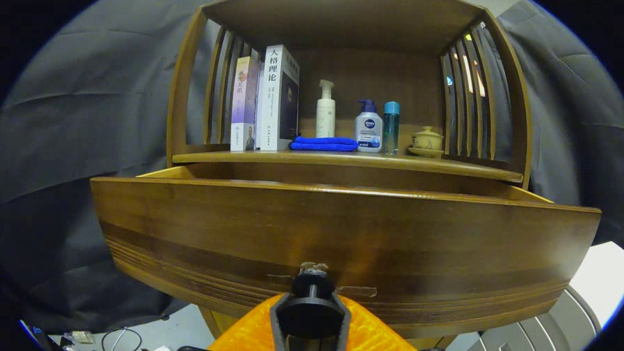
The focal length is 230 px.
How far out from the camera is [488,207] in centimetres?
11.4

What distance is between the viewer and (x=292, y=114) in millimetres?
518

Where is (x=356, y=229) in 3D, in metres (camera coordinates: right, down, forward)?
(0.027, 0.037, 0.133)

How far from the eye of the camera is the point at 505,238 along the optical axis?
114mm

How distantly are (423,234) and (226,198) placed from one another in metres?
0.131

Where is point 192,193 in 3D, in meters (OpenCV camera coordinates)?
(-0.085, 0.012, 0.147)

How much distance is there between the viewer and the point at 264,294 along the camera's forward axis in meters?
0.149

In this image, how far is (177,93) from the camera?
316 mm

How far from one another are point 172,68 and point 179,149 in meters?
0.785

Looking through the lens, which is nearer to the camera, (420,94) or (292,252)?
(292,252)

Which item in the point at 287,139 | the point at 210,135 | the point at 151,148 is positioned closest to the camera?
the point at 210,135

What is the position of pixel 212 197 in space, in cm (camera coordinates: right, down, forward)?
(-6.8, 1.6, 14.6)

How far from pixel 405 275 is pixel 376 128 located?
1.347 feet

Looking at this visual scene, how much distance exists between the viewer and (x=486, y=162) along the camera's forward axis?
1.030ft

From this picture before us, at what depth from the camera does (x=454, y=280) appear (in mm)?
127

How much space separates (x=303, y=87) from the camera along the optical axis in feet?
1.997

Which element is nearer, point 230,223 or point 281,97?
point 230,223

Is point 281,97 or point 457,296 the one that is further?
point 281,97

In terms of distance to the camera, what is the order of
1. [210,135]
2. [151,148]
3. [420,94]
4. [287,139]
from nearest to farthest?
[210,135] → [287,139] → [420,94] → [151,148]

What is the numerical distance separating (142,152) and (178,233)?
2.585ft

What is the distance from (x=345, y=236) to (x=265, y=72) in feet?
1.348

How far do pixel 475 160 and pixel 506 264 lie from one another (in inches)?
12.30

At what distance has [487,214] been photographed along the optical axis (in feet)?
0.377
